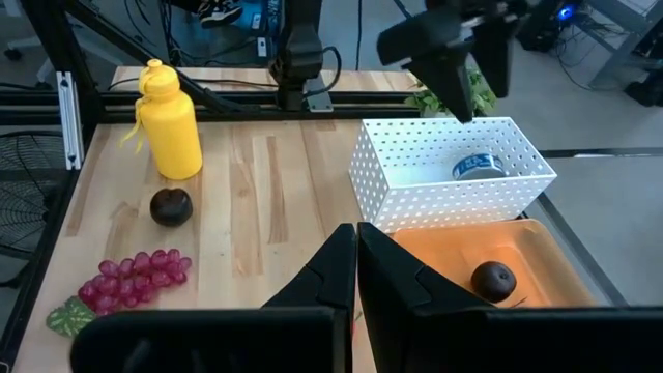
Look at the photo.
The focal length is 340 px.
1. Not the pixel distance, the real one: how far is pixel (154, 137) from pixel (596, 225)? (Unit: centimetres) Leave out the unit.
224
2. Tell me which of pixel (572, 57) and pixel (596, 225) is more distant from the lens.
pixel (572, 57)
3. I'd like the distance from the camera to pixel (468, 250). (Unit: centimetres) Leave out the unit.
55
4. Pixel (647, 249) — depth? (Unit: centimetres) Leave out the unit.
181
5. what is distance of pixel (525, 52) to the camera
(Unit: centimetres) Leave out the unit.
322
